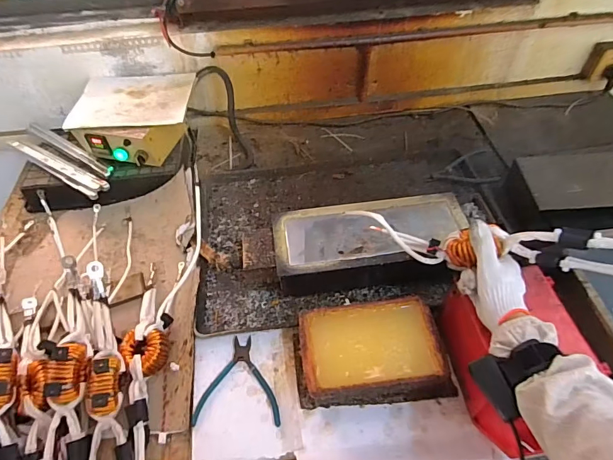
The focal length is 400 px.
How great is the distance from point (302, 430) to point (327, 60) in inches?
32.73

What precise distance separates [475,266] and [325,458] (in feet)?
1.086

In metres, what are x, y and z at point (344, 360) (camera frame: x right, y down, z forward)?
(0.055, 0.188, 0.583)

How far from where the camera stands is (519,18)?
998mm

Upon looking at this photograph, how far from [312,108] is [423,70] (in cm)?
31.0

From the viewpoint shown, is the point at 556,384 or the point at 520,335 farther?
the point at 520,335

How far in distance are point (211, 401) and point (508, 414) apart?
1.344 feet

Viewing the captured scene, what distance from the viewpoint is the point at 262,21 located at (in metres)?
0.929

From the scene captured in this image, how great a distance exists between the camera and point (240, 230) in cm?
83.7

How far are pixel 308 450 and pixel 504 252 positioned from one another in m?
0.390

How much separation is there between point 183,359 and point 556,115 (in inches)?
43.53

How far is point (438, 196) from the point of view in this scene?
0.754 m

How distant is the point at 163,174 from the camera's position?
3.032ft

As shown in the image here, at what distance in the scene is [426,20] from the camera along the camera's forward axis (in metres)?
0.977

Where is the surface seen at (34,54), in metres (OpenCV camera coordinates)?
(-0.627, -0.404, 0.931)

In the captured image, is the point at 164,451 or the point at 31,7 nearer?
the point at 164,451

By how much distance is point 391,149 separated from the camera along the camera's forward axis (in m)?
1.005

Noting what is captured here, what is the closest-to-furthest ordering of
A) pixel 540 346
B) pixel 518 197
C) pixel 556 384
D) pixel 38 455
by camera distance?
1. pixel 556 384
2. pixel 540 346
3. pixel 38 455
4. pixel 518 197

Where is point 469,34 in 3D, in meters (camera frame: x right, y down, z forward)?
(0.409, -0.491, 1.015)

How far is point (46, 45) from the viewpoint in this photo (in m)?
0.929

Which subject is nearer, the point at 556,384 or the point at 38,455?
the point at 556,384

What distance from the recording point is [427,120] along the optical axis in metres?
1.090

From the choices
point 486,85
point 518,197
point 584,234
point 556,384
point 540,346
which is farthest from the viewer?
point 486,85
